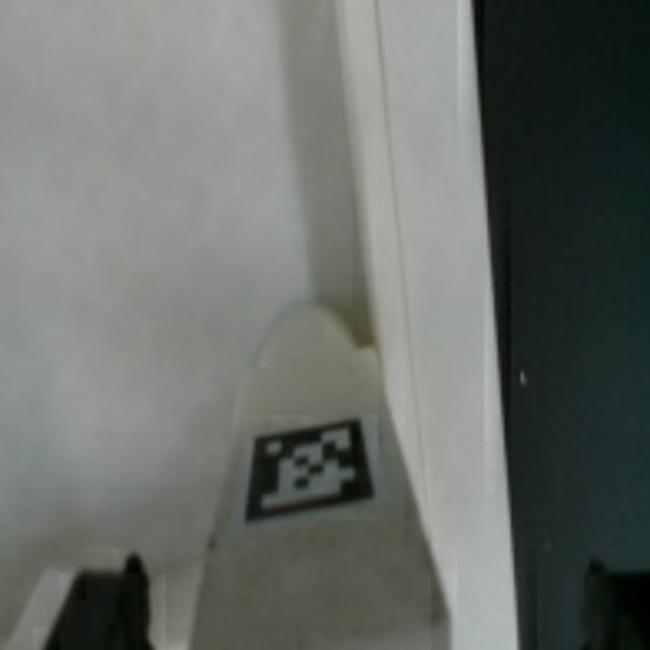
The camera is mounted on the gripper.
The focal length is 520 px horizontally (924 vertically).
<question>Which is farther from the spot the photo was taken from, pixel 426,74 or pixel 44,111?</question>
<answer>Pixel 44,111</answer>
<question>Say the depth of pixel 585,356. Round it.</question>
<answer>~6 inches</answer>
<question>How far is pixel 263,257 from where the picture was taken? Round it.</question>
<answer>~6 inches</answer>
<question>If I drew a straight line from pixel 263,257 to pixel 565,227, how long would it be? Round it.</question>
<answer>~3 inches</answer>
